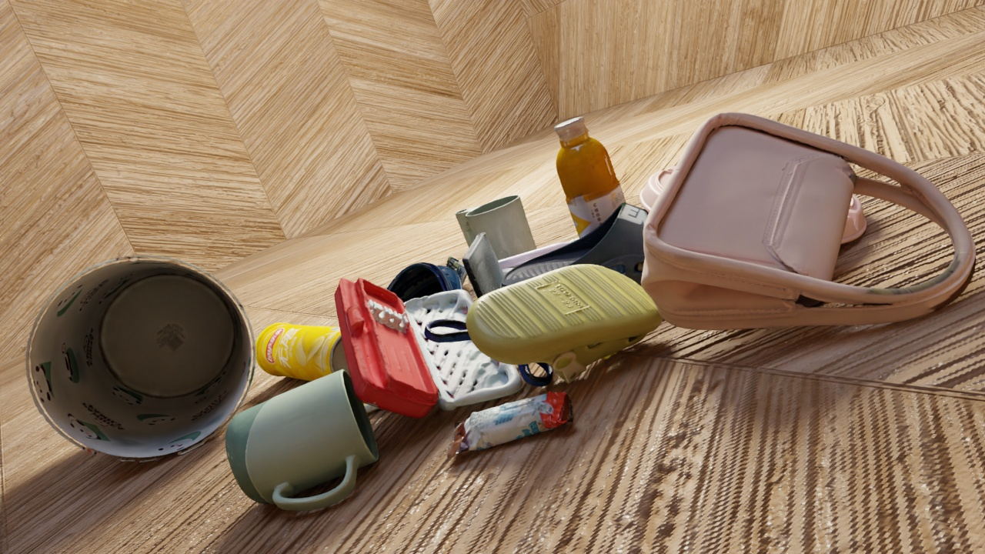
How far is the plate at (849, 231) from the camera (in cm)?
75.0
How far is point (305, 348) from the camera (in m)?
0.82
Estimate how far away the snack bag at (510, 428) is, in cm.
55.1
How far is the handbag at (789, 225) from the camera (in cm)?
56.9
